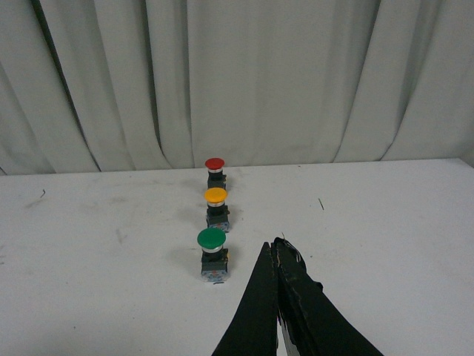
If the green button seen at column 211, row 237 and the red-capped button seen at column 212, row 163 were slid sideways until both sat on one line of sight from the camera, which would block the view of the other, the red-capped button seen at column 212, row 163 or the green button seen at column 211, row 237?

the green button

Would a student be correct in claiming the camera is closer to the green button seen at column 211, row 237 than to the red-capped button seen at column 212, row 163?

yes

